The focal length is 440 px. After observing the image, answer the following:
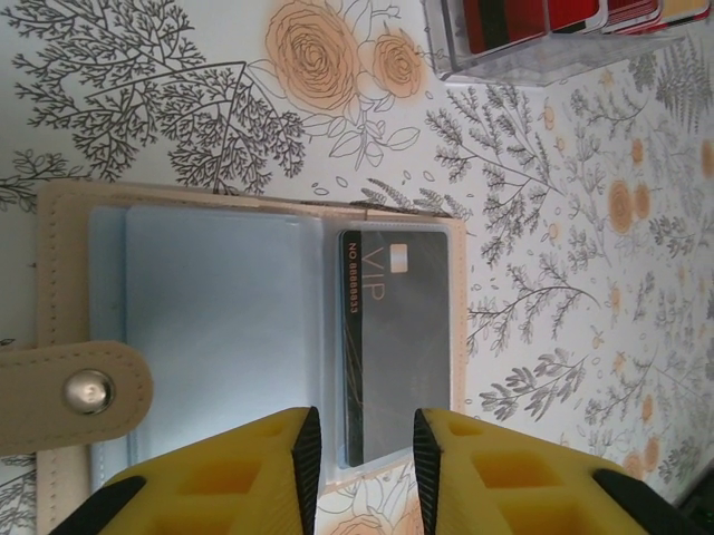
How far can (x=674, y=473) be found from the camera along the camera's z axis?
0.375 m

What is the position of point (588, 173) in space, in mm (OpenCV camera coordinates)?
(151, -63, 286)

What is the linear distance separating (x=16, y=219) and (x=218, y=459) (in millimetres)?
85

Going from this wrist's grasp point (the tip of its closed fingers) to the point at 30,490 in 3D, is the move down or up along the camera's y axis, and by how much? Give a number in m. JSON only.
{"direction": "down", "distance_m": 0.021}

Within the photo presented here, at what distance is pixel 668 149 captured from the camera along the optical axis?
0.375 m

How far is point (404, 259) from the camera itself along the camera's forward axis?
0.170 m

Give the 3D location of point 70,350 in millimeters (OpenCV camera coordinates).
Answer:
(-61, 17, 90)

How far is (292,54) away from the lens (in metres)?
0.154

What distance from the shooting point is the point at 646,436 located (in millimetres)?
339

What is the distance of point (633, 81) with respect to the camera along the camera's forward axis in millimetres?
331

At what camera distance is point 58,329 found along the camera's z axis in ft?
0.364

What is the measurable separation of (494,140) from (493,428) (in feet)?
0.592

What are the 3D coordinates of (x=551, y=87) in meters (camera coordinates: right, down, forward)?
(0.114, -0.108, 0.258)

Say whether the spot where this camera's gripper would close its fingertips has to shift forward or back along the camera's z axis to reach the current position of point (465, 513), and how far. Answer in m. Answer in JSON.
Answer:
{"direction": "back", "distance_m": 0.039}

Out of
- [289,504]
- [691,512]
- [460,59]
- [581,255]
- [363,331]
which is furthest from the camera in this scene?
[691,512]

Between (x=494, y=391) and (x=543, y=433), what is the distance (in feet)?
0.185

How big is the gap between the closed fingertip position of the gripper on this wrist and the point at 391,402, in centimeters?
7.5

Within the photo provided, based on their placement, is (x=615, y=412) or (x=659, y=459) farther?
(x=659, y=459)

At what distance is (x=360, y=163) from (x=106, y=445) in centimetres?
12.5

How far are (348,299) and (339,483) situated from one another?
71 mm

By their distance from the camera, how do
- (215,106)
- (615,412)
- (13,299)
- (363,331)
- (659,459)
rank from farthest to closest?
1. (659,459)
2. (615,412)
3. (363,331)
4. (215,106)
5. (13,299)

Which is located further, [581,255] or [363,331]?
[581,255]

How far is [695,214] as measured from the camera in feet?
1.368

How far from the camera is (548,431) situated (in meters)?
0.253

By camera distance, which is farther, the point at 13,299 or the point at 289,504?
the point at 13,299

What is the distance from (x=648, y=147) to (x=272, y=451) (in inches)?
15.47

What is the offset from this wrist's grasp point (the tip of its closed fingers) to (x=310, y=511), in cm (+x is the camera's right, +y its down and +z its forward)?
(-1.1, 1.2, -1.1)
